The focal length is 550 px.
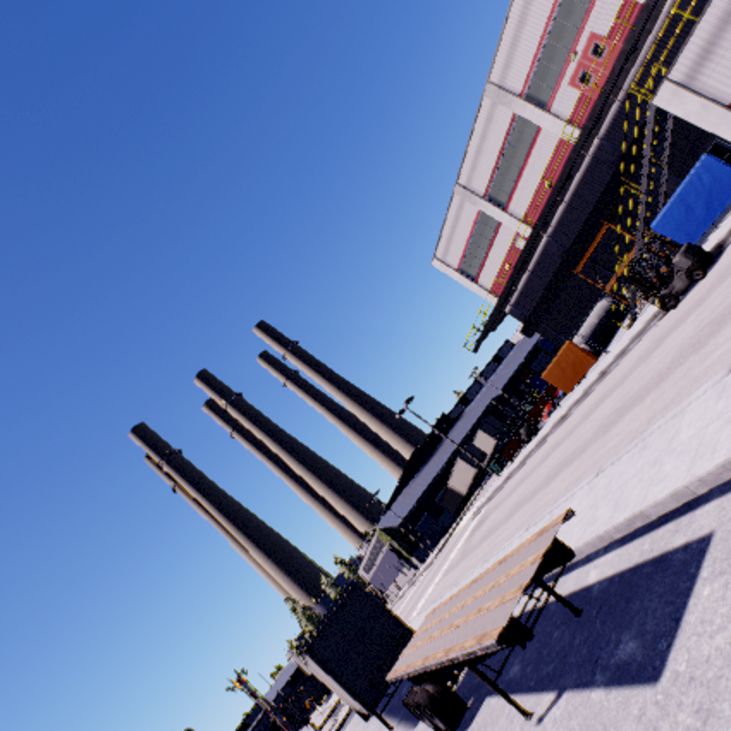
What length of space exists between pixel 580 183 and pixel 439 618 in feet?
95.6

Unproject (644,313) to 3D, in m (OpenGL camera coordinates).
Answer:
(13.73, 2.59, -26.29)

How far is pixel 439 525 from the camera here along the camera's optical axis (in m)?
78.1

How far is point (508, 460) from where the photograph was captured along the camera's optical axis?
1965 inches

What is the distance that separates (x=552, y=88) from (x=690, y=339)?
72.8ft

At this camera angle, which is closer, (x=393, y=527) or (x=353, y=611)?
(x=353, y=611)

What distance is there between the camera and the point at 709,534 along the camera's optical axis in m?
7.42

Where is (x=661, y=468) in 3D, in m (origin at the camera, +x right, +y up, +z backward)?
(5.09, -1.73, -9.32)

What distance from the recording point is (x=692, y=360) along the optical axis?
43.4 ft

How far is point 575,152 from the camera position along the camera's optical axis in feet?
94.9

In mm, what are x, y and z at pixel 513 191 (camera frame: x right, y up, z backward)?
(10389, 12075, -36992)

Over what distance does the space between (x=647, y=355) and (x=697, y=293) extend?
2.70m

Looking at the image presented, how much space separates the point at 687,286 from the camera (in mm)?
19524

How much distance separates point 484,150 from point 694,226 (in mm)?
17238

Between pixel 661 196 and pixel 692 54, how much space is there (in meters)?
8.14

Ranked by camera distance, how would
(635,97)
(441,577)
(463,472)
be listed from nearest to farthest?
1. (635,97)
2. (441,577)
3. (463,472)

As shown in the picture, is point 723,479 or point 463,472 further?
point 463,472

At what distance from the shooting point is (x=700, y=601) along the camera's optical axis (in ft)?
21.6

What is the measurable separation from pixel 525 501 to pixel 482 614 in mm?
16969

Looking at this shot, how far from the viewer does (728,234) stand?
18.9 m

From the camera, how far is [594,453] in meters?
17.2

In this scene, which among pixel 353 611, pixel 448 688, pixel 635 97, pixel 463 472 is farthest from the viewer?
pixel 463 472

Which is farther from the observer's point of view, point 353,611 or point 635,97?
point 635,97
